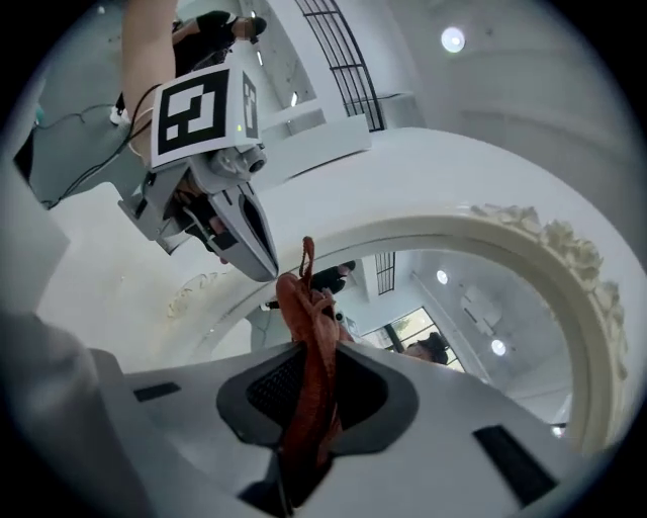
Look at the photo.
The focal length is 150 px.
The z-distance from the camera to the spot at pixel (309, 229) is 26 cm.
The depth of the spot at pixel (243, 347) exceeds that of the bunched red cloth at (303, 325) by 49 cm.
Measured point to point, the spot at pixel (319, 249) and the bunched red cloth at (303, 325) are 15 cm apart.
